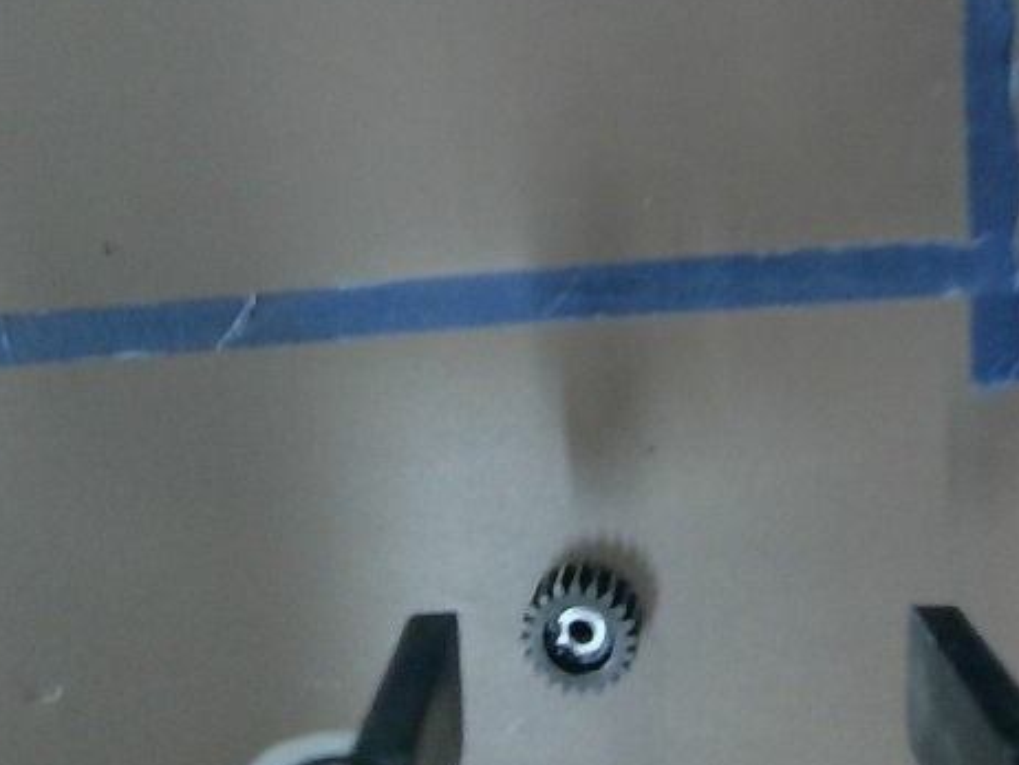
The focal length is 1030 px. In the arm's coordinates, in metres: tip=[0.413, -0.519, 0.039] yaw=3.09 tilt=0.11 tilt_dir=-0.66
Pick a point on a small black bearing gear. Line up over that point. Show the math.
Small black bearing gear: pixel (583, 616)
Where the gripper would land: (684, 583)
Error right in the image: about -0.019 m
Error up in the image: about -0.006 m
Image right, in the arm's axes = (cos(yaw), sin(yaw)) = (cos(3.09), sin(3.09)) = (-0.999, 0.052)
Image up, in the arm's axes = (-sin(yaw), cos(yaw)) = (-0.052, -0.999)
Move = error right * image right + error up * image up = -0.019 * (-0.999, 0.052) + (-0.006) * (-0.052, -0.999) = (0.019, 0.005) m
New position = tip + move = (0.413, -0.519) + (0.019, 0.005) = (0.432, -0.514) m
Distance to move = sqrt(0.019^2 + 0.005^2) = 0.01965 m
Already lined up (within 0.02 m)? 0.01965 < 0.02, so yes
